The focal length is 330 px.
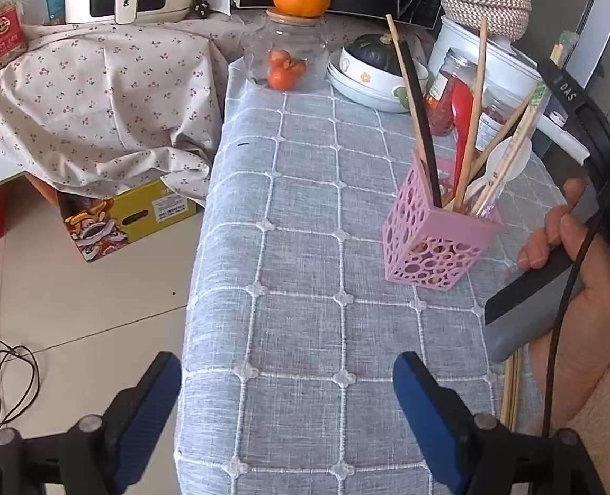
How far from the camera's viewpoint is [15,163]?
1.254ft

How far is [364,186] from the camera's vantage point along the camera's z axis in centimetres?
36.3

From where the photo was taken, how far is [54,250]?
1.876ft

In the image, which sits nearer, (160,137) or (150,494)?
(150,494)

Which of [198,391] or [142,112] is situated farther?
[142,112]

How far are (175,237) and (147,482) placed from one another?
0.489 metres

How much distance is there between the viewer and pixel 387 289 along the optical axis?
28.6cm

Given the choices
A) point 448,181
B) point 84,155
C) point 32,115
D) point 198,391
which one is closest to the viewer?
point 198,391

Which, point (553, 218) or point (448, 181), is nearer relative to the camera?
point (553, 218)

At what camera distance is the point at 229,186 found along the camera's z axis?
0.331m

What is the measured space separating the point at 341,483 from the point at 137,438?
171 millimetres

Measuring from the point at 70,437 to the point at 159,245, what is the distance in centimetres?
63.4

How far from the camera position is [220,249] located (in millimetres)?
284

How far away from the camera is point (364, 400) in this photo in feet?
0.719

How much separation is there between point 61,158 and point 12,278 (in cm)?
33.2

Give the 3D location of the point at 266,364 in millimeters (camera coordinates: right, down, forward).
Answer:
(-28, 84, 224)

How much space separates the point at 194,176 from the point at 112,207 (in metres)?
0.166

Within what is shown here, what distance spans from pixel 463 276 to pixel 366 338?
0.139 m

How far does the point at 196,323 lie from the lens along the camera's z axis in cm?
25.1

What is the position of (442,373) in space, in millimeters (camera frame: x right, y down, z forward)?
(118, 104, 243)

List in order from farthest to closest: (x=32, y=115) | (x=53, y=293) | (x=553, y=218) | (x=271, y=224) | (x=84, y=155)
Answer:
1. (x=53, y=293)
2. (x=84, y=155)
3. (x=32, y=115)
4. (x=271, y=224)
5. (x=553, y=218)

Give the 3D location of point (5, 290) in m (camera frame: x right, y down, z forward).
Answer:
(-0.657, 0.080, 0.485)

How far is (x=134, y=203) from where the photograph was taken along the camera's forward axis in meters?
0.555
